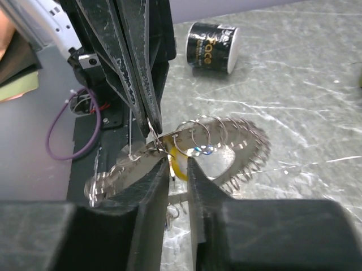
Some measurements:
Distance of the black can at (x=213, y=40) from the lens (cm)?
47cm.

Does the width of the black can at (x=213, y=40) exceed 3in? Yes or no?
Yes.

